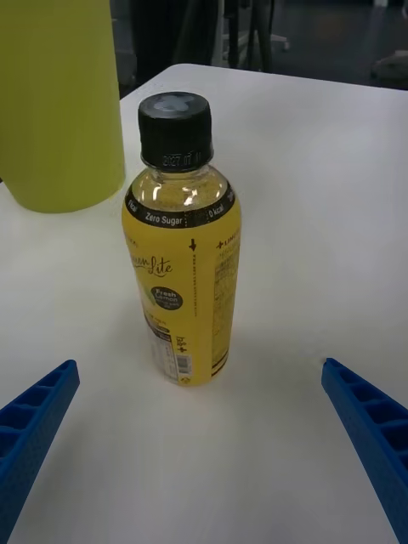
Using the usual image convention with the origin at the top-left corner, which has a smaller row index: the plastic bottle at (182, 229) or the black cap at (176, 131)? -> the black cap
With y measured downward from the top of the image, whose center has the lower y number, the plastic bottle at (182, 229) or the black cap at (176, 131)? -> the black cap
